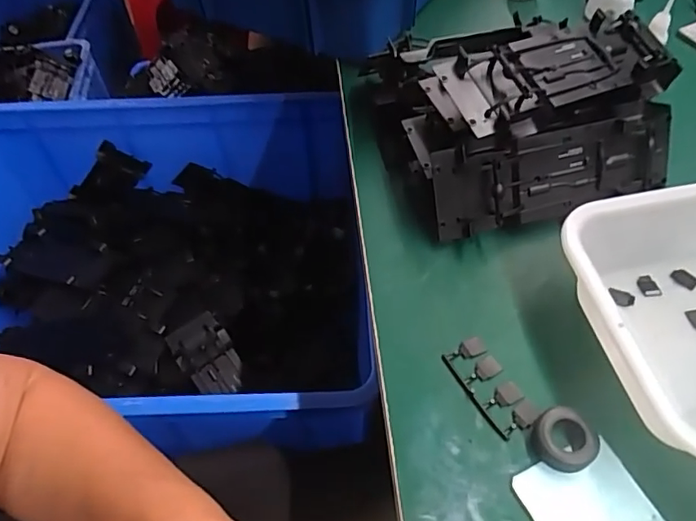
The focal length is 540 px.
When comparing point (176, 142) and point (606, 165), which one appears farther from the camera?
point (176, 142)

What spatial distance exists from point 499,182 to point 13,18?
2.153 meters

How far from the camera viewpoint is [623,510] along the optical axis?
0.319 metres

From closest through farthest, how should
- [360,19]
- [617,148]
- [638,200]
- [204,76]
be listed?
[638,200] < [617,148] < [360,19] < [204,76]

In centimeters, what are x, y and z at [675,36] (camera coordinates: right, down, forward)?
(37.2, -25.5, 60.8)

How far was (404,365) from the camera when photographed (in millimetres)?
377

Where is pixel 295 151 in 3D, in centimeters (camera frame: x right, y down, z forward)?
(-8.4, -17.6, 86.0)

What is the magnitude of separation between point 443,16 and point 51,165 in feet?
2.136

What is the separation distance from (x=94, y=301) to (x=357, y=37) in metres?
0.535

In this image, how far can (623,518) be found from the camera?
31.6 cm

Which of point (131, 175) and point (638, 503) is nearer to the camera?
point (638, 503)

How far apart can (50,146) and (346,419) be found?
25.62 inches

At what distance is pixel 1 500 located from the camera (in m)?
0.299

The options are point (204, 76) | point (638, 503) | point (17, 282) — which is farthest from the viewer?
point (204, 76)

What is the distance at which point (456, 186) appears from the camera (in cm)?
41.2

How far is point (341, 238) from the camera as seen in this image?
0.838 metres

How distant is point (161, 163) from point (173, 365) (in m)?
0.331

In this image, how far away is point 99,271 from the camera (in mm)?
818

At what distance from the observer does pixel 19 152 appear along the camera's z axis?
2.731 feet

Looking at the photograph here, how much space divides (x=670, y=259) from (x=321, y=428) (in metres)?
0.363

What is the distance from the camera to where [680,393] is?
360 mm

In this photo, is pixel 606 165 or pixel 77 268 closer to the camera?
pixel 606 165

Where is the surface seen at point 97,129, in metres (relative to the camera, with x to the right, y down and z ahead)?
(-0.387, -0.203, 0.827)
